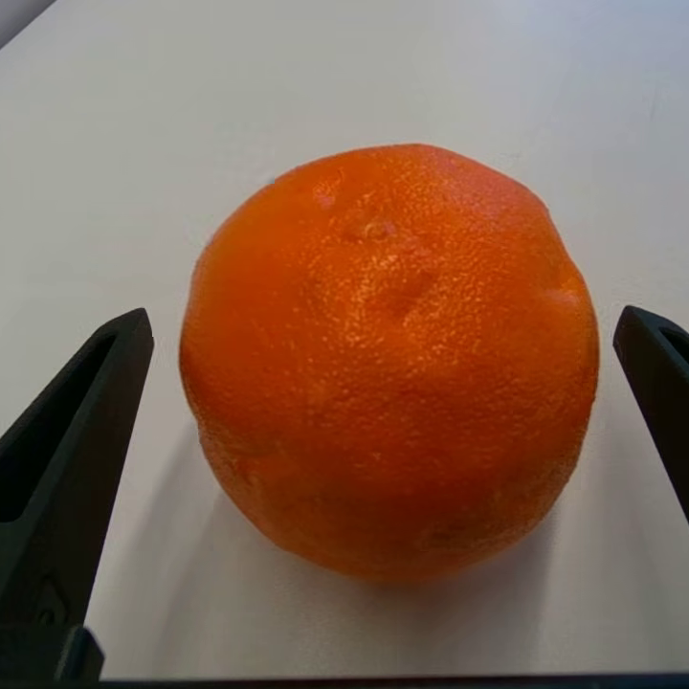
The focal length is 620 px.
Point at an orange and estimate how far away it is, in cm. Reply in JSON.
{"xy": [388, 347], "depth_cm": 8.1}
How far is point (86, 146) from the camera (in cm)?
22.2
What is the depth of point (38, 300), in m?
0.181
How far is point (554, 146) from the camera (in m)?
0.210
